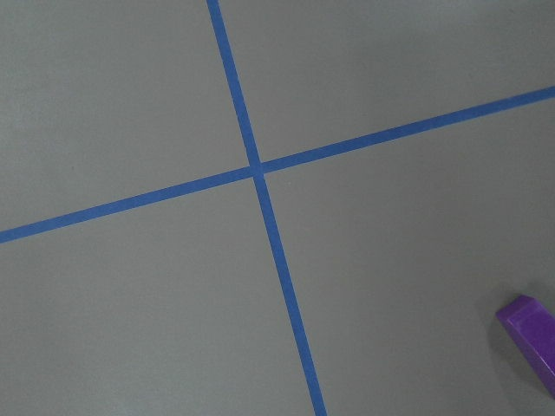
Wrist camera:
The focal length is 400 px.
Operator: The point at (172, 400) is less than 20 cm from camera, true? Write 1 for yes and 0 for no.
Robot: 0
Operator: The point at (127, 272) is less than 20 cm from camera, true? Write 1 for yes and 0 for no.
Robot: 0
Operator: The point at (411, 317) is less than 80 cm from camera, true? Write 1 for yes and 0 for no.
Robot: 1
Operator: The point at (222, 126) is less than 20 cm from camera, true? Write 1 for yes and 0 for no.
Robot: 0
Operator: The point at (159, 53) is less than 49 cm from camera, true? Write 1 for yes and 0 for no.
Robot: 1
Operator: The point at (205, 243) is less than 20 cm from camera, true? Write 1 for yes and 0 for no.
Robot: 0
